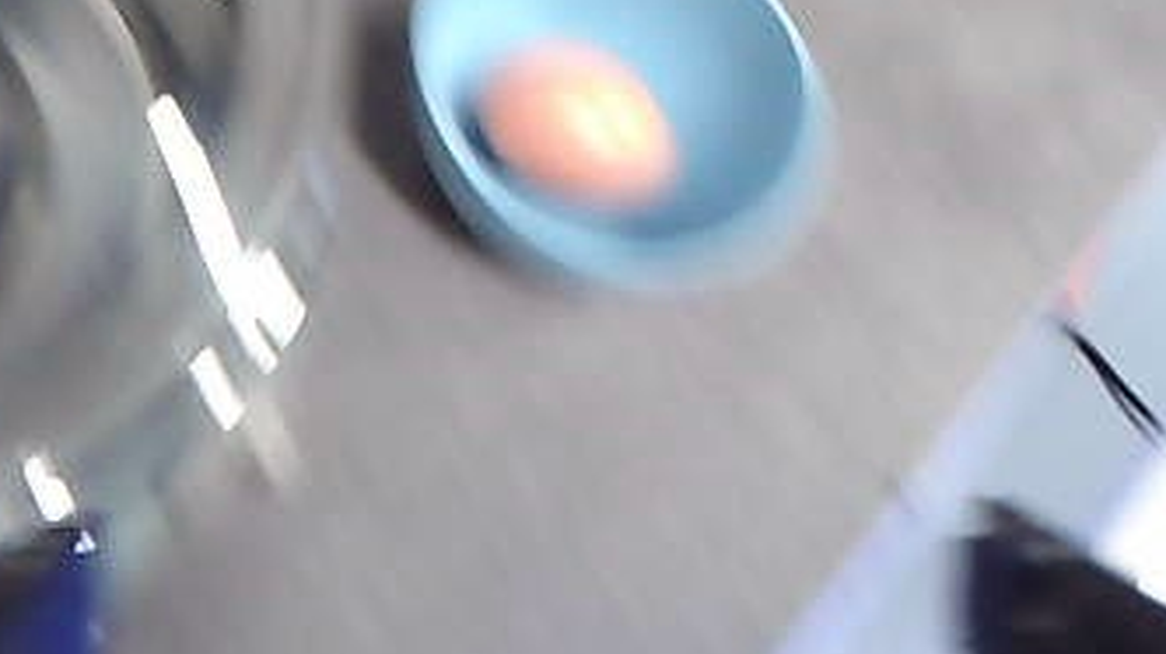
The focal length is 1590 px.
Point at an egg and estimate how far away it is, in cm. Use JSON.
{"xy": [572, 120], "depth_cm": 44.8}
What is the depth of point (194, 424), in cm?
31.2
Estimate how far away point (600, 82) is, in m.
0.46
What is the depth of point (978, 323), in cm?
51.0
